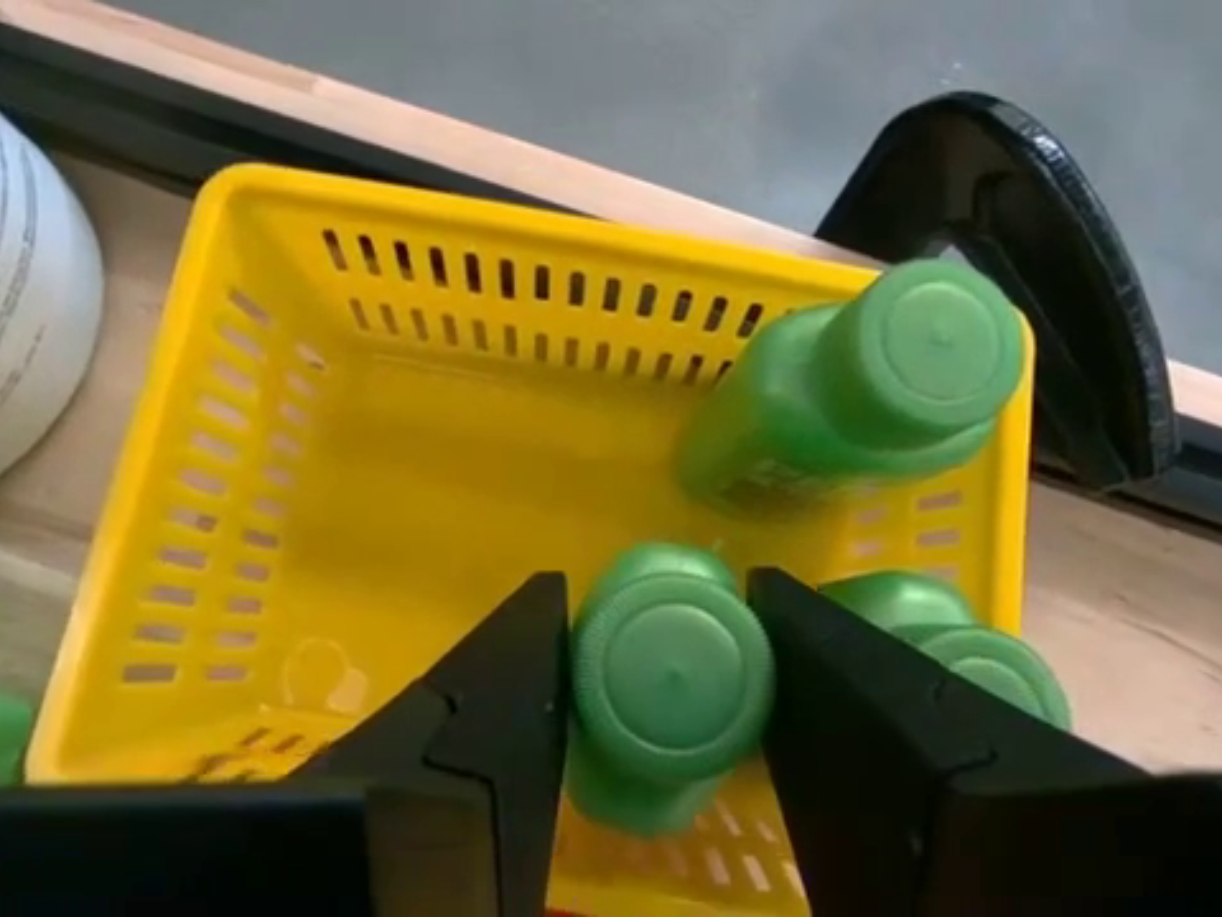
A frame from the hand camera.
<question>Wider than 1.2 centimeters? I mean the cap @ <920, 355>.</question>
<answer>yes</answer>
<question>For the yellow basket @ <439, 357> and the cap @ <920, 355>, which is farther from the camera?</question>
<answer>yellow basket</answer>
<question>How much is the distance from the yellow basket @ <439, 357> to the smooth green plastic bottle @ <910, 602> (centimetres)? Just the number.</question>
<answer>12.6</answer>
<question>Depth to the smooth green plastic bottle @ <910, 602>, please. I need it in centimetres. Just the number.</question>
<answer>10.9</answer>
